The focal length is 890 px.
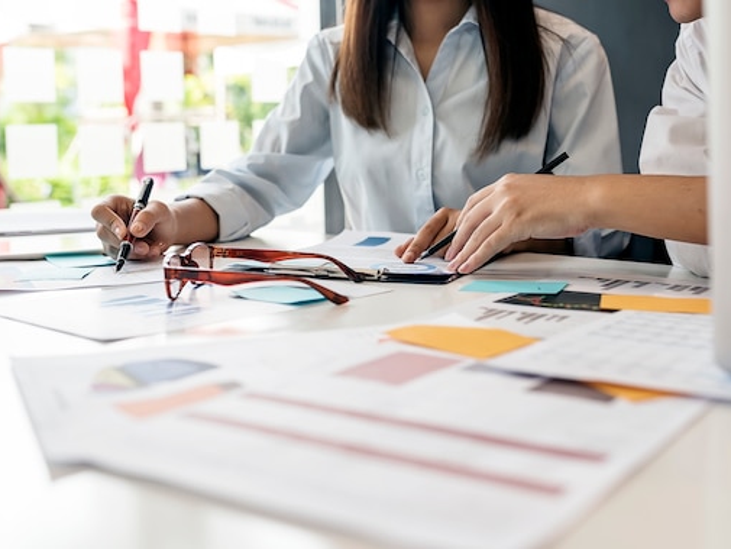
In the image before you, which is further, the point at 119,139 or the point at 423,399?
the point at 119,139

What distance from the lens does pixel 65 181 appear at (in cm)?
190

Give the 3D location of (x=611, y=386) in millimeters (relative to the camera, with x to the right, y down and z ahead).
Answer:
(131, 59, 471)

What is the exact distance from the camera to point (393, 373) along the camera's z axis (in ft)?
1.65

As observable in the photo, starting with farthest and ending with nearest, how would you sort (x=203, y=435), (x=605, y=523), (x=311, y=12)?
(x=311, y=12)
(x=203, y=435)
(x=605, y=523)

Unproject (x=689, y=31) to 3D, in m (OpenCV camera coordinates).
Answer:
(0.42, -0.31, 1.14)

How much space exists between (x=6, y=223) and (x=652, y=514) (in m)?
1.32

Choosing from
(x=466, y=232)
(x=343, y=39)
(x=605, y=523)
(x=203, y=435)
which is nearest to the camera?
(x=605, y=523)

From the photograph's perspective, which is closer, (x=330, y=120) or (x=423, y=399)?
(x=423, y=399)

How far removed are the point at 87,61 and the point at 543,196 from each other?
1294 mm

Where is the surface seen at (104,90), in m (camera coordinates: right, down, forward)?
(-0.57, -0.40, 1.93)

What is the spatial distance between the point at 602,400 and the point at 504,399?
5cm

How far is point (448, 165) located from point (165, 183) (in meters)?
0.86

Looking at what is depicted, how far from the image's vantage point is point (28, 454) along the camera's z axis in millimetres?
419

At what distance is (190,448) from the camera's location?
1.28ft

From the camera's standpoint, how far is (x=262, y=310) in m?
0.75

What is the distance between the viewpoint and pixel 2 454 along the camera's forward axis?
1.38 ft

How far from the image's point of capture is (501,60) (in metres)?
1.38

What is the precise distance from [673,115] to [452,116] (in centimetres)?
44

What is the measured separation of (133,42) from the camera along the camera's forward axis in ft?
6.48

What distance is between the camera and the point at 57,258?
43.4 inches

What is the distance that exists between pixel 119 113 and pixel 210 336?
1444mm

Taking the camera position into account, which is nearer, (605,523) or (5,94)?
(605,523)
